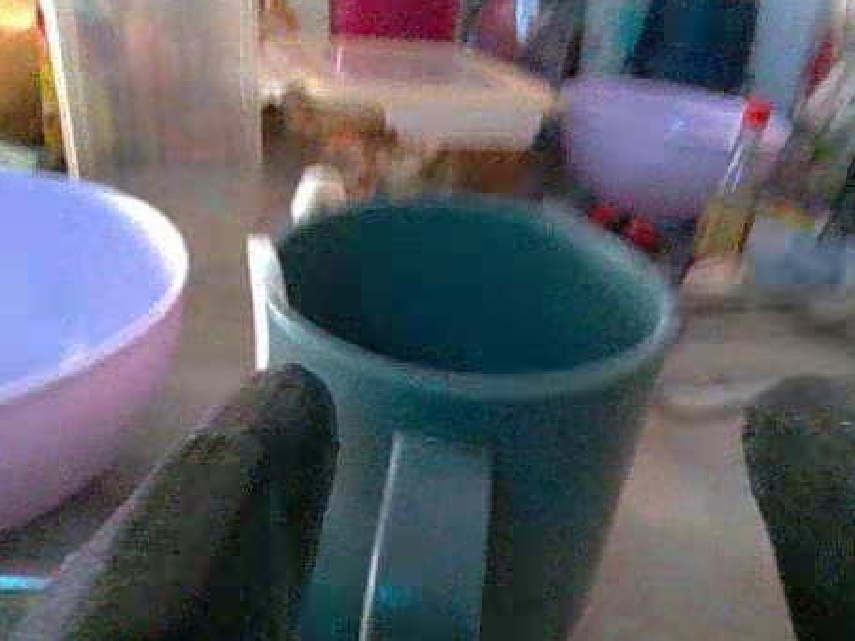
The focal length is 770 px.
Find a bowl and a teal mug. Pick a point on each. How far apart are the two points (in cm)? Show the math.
Bowl: pixel (623, 161), depth: about 39.8 cm
Teal mug: pixel (485, 515), depth: about 11.3 cm
Gap in the image plane: about 14.8 cm
Depth gap = 39.8 - 11.3 = 28.5 cm
Total distance = sqrt(gap in the image plane^2 + depth gap^2) = sqrt(14.8^2 + 28.5^2) = 32.1 cm
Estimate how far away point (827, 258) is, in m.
0.373
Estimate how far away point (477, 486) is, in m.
0.118
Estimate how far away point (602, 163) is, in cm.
40.3
